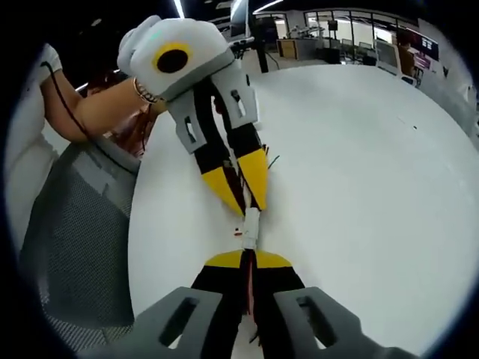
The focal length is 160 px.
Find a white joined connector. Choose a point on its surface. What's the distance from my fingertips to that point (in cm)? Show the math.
Where the fingertips would meet: at (258, 246), depth ≈ 12.8 cm
White joined connector: at (251, 217), depth ≈ 13.5 cm
Ahead = object depth - fingertip depth = 13.5 - 12.8 = 0.7 cm
Right of the fingertips ≈ -0.6 cm
Down from the fingertips ≈ -2.5 cm
Distance = √(ahead² + right² + down²) = √(0.7² + (-0.6)² + (-2.5)²) = 2.7 cm
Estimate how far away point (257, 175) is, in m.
0.12
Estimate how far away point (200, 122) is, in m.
0.13
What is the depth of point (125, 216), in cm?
21.6
